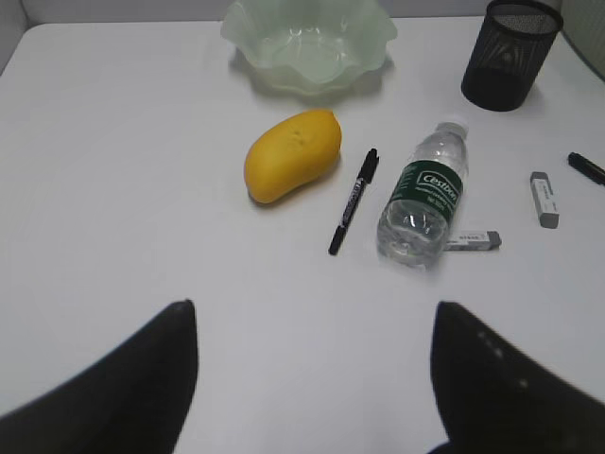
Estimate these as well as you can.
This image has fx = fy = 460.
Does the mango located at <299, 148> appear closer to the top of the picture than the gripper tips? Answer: Yes.
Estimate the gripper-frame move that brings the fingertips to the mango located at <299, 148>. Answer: Left 0.8 centimetres, down 3.0 centimetres, forward 32.4 centimetres.
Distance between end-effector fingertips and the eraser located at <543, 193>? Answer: Approx. 42.0 centimetres.
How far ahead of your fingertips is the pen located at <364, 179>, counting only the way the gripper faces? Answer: Approx. 35.0 centimetres.
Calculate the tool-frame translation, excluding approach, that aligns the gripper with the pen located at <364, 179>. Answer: Right 5.8 centimetres, down 6.7 centimetres.
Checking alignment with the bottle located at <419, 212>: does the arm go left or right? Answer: Right.
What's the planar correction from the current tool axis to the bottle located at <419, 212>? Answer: Right 9.3 centimetres, down 6.9 centimetres.
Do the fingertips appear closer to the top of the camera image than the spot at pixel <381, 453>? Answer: Yes.
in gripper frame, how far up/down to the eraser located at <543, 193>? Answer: Down 7.9 centimetres.
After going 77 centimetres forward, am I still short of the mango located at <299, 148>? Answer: No.
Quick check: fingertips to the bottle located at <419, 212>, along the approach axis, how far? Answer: Approx. 26.2 centimetres.
